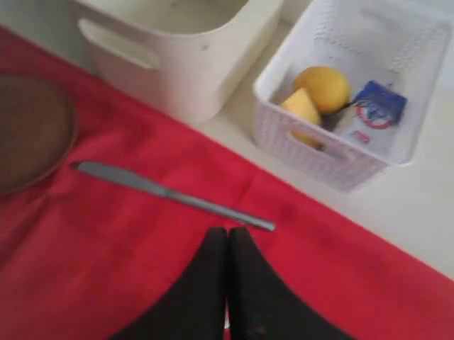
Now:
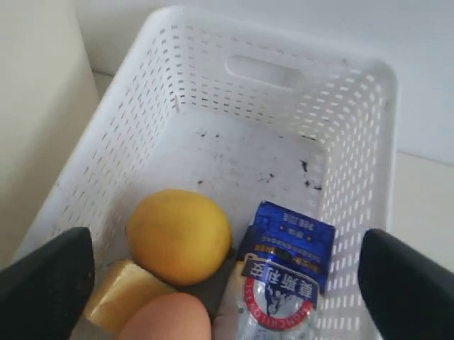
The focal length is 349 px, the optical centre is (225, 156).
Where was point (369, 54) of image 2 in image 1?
[441, 17]
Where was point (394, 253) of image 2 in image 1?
on the gripper
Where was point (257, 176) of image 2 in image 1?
[360, 84]
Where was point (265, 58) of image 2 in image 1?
[383, 13]
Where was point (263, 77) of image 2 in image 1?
[378, 26]
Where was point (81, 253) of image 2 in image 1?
on the gripper
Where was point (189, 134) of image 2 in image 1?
[323, 57]
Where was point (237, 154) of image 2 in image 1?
[349, 72]
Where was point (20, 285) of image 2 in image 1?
on the gripper
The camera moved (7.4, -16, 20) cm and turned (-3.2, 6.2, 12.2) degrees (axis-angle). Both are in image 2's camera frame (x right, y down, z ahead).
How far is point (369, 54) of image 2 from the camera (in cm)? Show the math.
In image 1: (441, 17)
Lens distortion: small
With the camera's turn undone = (441, 17) rotated by (3.2, -6.2, -12.2) degrees = (363, -36)
Disparity in y = -36 - 54 = -90 px
Pixels from centre = -36 - 156 = -192 px
Depth = (focal length × move down - pixels from centre × move ahead) / disparity = (349 × (-16) - (-192) × 20) / (-90) = (-5584 - (-3840)) / (-90) = -1744 / (-90) = 19.4 cm
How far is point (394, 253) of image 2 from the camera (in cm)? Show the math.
In image 1: it moves with the camera, so can't triangulate
Depth by eye ≈ 9.8 cm
